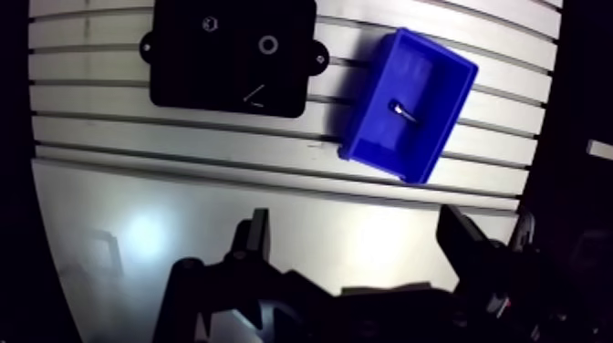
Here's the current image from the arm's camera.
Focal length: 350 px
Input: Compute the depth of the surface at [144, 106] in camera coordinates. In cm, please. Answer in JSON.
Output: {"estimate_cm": 44.0}
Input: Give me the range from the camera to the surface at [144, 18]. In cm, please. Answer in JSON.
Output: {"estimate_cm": 39.6}
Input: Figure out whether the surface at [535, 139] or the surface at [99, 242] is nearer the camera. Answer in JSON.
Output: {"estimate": "surface at [535, 139]"}
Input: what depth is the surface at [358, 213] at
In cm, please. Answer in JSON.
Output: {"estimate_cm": 47.7}
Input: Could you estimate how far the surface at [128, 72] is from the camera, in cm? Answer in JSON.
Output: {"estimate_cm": 42.2}
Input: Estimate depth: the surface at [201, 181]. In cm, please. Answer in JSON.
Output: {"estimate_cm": 47.2}
